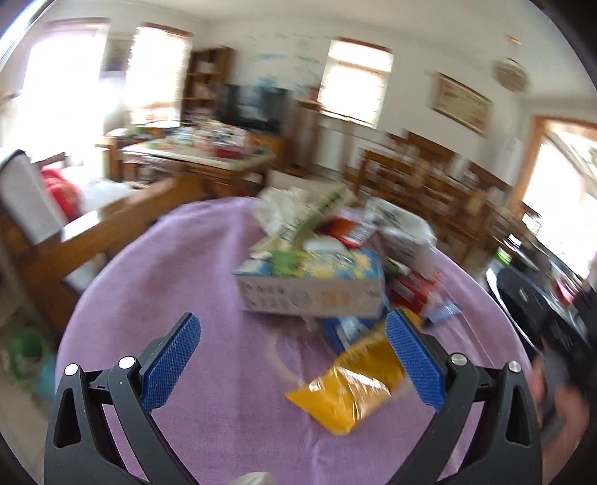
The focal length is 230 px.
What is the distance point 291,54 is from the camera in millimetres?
2751

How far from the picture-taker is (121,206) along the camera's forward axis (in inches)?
25.97

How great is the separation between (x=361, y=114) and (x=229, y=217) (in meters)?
3.554

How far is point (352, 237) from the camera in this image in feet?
0.718

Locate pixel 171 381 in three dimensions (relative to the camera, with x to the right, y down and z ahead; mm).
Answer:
(-48, 52, 70)

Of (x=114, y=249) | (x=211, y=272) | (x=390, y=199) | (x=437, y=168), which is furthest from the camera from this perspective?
(x=390, y=199)

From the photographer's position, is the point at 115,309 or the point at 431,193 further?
the point at 431,193

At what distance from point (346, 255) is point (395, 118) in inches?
143.18

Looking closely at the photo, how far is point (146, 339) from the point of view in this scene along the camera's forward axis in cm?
16.0

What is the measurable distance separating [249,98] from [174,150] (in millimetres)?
2012

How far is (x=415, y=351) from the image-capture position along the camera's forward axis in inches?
2.98

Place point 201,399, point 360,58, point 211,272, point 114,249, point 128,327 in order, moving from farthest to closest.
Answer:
1. point 360,58
2. point 114,249
3. point 211,272
4. point 128,327
5. point 201,399

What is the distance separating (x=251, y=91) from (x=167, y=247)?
3.739m

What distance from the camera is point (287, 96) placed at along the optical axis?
2.895 metres

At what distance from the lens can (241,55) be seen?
2.926 metres

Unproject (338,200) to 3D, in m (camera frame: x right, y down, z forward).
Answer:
(0.050, -0.054, 0.248)

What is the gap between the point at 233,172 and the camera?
63.73 inches

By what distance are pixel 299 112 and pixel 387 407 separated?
342.0 centimetres

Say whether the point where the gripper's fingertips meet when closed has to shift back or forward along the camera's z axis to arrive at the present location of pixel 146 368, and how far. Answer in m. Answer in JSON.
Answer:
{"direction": "back", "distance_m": 0.070}

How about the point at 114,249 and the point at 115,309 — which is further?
the point at 114,249

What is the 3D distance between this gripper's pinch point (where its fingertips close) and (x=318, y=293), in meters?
0.051

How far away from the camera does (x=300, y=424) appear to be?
0.427ft

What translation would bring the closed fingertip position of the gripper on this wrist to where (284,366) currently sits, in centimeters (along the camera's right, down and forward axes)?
(-0.7, 6.1, 4.2)

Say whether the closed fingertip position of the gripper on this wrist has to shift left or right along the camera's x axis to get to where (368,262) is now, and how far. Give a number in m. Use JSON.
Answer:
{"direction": "right", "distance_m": 0.061}

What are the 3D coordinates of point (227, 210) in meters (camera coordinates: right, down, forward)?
(-0.108, -0.064, 0.362)

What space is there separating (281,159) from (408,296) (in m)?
3.307

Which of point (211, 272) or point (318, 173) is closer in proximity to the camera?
point (211, 272)
